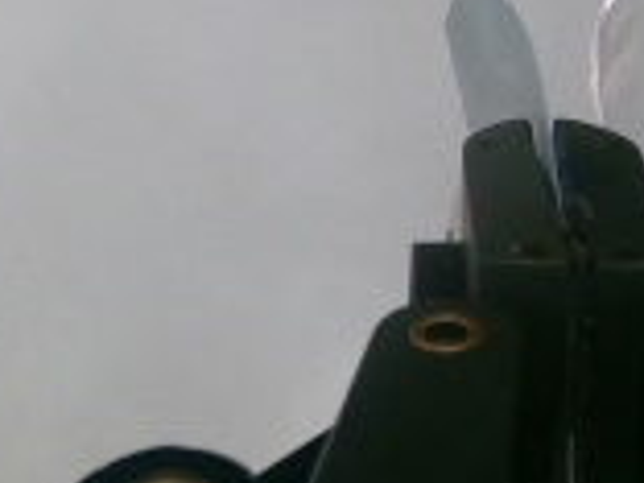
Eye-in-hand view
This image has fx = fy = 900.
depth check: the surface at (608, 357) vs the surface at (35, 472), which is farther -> The surface at (35, 472).
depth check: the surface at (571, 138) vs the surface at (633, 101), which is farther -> The surface at (633, 101).
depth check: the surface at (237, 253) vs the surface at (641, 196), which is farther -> The surface at (237, 253).
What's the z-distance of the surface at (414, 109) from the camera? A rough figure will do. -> 29 centimetres.
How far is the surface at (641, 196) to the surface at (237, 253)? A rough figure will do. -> 18 centimetres.
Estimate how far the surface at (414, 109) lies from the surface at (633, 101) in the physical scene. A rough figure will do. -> 15 centimetres.
